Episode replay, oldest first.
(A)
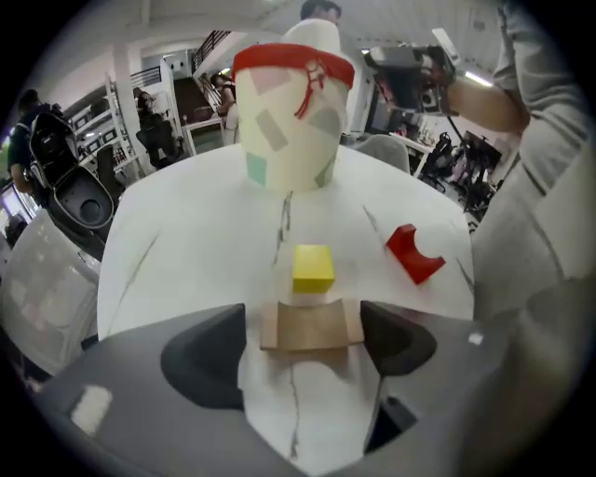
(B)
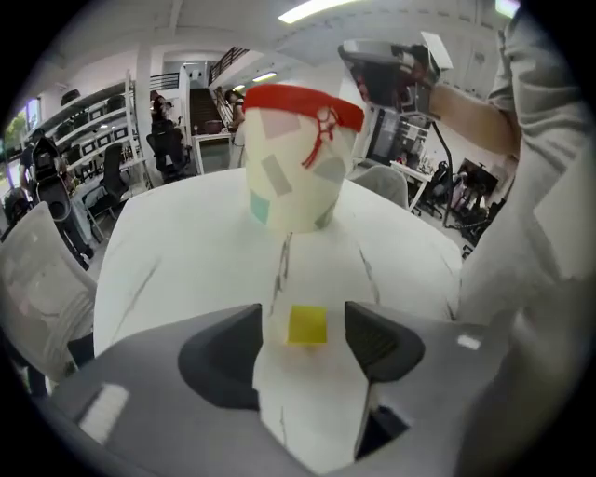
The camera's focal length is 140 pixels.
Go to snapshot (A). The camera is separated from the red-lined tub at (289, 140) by 0.159 m.
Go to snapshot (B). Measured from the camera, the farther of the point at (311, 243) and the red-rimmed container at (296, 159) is the point at (311, 243).
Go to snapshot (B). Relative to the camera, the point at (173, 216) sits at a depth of 0.216 m.
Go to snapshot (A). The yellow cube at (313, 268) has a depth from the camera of 0.103 m.
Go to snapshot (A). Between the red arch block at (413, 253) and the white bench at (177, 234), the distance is 0.296 m.
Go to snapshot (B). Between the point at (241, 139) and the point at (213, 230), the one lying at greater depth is the point at (241, 139).
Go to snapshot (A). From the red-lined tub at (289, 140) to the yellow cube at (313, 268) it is 0.160 m.
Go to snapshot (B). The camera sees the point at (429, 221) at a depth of 2.143 m.
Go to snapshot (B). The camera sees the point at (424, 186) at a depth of 1.422 m.
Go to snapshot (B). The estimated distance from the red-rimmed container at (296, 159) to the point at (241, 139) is 2.550 m.
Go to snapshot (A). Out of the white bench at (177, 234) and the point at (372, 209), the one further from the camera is the point at (372, 209).
